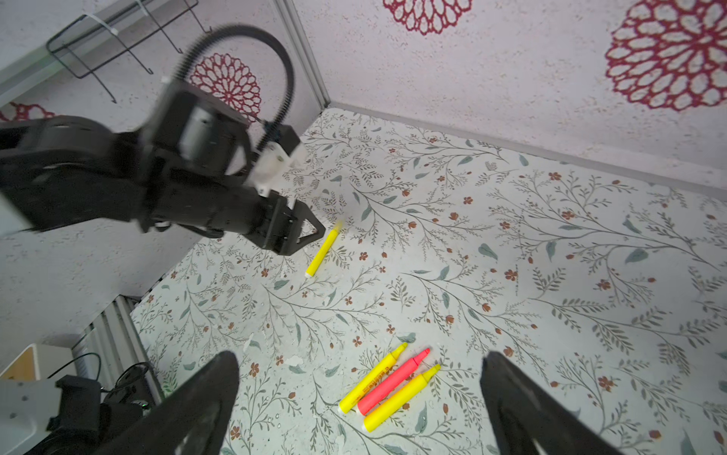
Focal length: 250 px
Compared with the fingertips, the thin yellow plastic pen @ (337, 228) sits off to the side by 0.044 m to the left.
In the wrist camera view, aligning the jaws with the red-pink pen @ (375, 397) takes a move of 0.021 m to the right and 0.258 m down.
